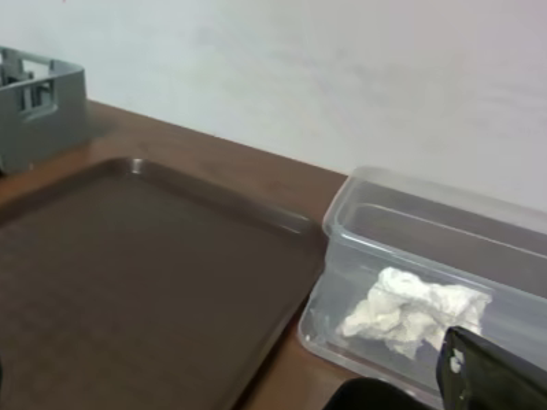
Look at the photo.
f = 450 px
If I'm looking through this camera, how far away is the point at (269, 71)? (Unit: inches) About 24.3 in
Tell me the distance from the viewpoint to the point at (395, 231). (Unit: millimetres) About 392 mm
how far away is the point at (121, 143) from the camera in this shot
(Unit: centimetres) About 61.6 cm
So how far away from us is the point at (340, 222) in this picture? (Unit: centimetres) About 32.1 cm
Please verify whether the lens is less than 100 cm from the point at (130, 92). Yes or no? Yes
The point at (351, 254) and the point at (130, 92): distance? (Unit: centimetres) About 55.9 cm
